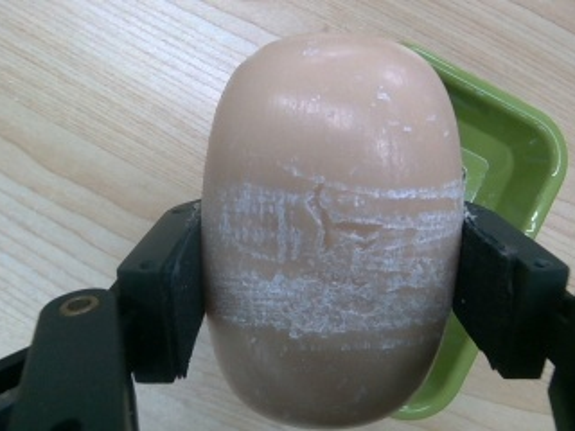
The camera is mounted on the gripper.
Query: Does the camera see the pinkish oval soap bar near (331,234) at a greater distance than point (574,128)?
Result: No
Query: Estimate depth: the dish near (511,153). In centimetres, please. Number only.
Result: 16.1
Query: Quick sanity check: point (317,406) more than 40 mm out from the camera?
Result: Yes
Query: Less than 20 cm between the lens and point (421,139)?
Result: Yes
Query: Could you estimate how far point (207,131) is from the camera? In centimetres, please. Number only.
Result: 17.6
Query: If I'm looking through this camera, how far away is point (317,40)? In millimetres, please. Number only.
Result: 74
